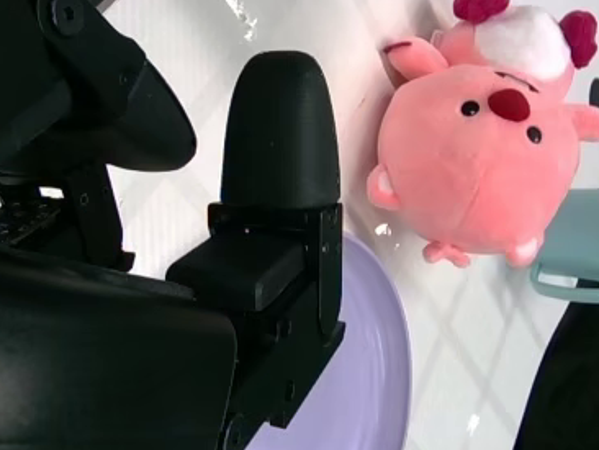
How far from the camera would you say the spot at pixel (501, 324) is? [centimeters] Roughly is fine. Digits only.
Answer: 61
Out of the spot at pixel (576, 351) and the plate at (359, 441), which is closer in?
Answer: plate at (359, 441)
I'd like the distance from the camera to the doll at (483, 154). [centimeters] Roughly is fine. Digits only.
Answer: 39
What's the distance to the spot at pixel (439, 203) from the camera position? [centimeters] Roughly is fine. Digits only.
Answer: 41
Can you measure the plate at (359, 441) to the doll at (483, 154)? [centimeters] Roughly is fine. Digits only.
Answer: 20
Range to the spot at pixel (396, 182)? [centimeters] Roughly is fine. Digits only.
Answer: 42
Range to the spot at pixel (552, 100)? [centimeters] Roughly is fine. Digits only.
Answer: 42
Check whether the distance from the camera to the spot at pixel (398, 198) is below 20 cm.
Answer: No
